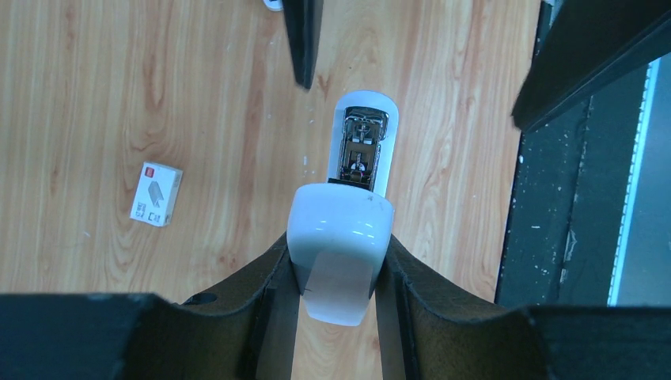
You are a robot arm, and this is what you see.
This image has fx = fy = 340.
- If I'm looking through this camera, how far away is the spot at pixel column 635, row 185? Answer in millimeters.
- 351 mm
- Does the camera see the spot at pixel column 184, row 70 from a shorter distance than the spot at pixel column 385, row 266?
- no
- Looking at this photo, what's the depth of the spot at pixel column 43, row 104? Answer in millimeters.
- 314 mm
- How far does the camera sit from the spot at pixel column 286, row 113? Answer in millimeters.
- 329 mm
